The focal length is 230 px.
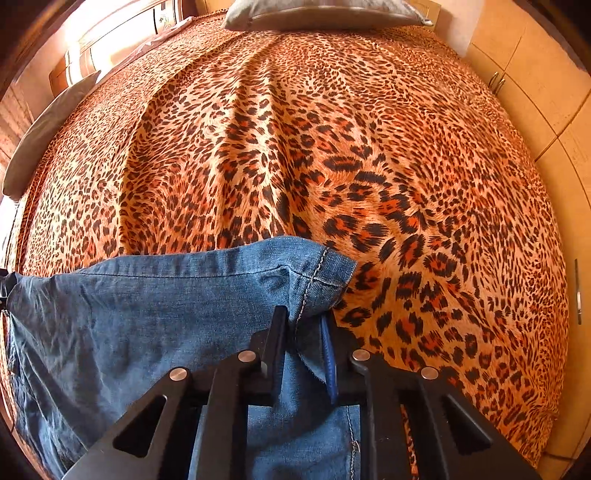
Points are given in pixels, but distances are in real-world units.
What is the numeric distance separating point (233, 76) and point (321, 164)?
21.6 cm

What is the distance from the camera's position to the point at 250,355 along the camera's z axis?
0.08 meters

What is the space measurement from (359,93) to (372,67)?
0.11 m

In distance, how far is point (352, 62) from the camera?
0.834ft

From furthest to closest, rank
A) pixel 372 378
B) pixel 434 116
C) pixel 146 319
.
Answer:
pixel 434 116
pixel 146 319
pixel 372 378

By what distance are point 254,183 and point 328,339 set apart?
129mm

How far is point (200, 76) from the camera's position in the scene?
0.25m

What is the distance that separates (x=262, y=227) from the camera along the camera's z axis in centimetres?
15.8

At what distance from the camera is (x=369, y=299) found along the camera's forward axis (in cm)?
14.3

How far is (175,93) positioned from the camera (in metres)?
0.23

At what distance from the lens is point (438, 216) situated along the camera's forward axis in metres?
0.16

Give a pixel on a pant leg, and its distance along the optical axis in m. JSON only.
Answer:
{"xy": [184, 295], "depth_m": 0.132}

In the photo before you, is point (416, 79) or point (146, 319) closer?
point (146, 319)

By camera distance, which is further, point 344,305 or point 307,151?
point 307,151

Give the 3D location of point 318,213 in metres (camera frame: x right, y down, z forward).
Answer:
(0.013, -0.028, 0.160)

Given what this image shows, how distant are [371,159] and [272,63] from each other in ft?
0.80

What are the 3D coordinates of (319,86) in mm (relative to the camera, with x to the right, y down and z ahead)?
(23, -202, 222)

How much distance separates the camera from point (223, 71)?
0.25 metres

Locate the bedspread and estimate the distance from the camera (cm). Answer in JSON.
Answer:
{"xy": [332, 129], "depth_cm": 19.2}
